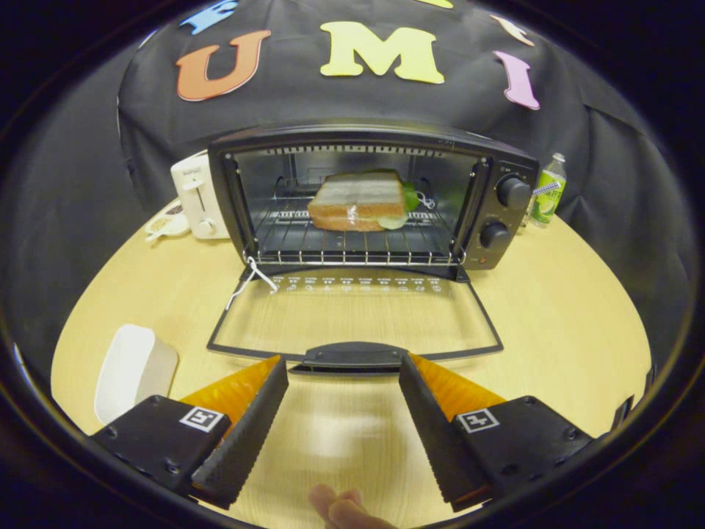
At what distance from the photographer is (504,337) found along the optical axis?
0.207m

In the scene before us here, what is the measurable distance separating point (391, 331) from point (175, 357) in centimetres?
22.0

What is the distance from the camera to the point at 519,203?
7.74 inches

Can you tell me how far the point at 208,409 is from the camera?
70 millimetres

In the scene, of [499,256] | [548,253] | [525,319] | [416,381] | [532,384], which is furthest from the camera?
[548,253]

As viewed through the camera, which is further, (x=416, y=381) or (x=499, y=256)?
(x=499, y=256)

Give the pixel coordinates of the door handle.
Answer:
(352,355)

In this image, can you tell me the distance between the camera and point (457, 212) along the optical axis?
0.796 feet

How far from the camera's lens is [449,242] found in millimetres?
268

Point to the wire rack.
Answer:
(348, 246)

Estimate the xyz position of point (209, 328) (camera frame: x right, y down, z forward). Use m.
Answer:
(-0.149, 0.075, 0.210)

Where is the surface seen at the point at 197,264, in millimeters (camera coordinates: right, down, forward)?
(-220, -3, 292)

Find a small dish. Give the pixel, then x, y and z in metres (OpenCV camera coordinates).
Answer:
(164, 221), at (-0.389, -0.109, 0.382)

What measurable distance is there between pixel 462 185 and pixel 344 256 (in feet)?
0.523

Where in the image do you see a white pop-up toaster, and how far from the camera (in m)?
[197,192], 0.274 m

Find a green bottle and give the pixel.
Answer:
(548, 189)

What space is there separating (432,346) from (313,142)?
231 millimetres

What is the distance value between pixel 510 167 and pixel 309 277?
0.845 feet

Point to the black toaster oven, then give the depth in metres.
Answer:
(502, 158), 0.174 metres

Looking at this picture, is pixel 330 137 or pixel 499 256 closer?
pixel 330 137

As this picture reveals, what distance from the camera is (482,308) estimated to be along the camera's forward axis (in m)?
0.226

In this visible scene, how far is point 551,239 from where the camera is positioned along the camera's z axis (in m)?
0.368

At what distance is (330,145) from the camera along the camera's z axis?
17.7 cm
